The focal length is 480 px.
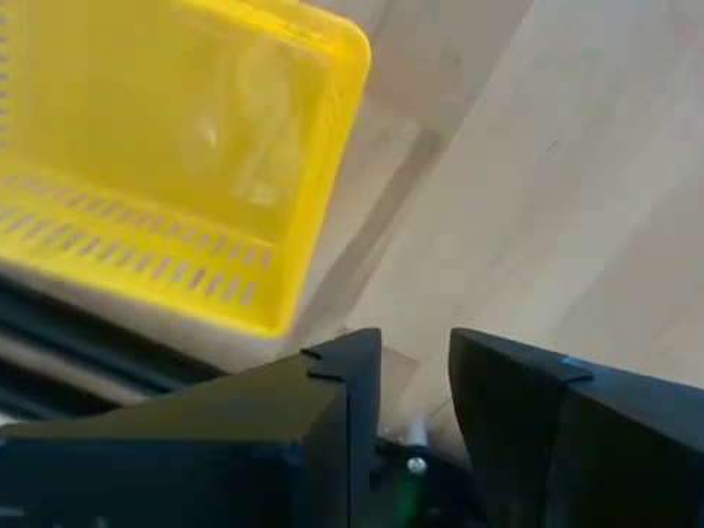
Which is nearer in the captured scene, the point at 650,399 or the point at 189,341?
the point at 650,399

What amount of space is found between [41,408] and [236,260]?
140 mm

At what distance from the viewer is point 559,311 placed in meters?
0.225

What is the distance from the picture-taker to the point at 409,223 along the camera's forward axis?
215 millimetres

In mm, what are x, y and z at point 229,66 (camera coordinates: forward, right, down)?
(195, -49, -80)

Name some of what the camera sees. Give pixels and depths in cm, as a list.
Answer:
- yellow basket (135,147): 21.3 cm

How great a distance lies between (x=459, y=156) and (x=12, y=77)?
7.54 inches

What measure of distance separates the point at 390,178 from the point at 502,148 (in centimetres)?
4.8

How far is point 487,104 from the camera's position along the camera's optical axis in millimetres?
189

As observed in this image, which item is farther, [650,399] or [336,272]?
[336,272]

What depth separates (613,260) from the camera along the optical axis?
0.211 m

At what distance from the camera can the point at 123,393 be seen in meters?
0.254

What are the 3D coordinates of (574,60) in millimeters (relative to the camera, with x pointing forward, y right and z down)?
(178, 85, -78)

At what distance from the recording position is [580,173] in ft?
0.645

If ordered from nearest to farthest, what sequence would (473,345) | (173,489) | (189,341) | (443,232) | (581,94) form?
(173,489) < (473,345) < (581,94) < (443,232) < (189,341)

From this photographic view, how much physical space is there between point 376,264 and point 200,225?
3.30 inches

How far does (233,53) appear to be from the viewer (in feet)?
0.632

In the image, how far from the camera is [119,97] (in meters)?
0.205
